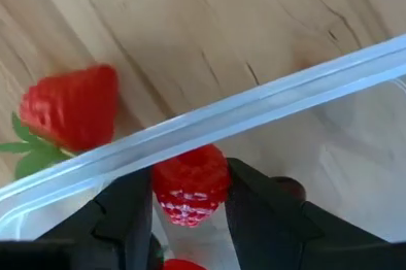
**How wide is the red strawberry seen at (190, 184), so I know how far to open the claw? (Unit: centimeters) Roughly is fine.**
2 cm

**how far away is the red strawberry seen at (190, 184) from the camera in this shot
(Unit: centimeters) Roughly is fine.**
9 cm

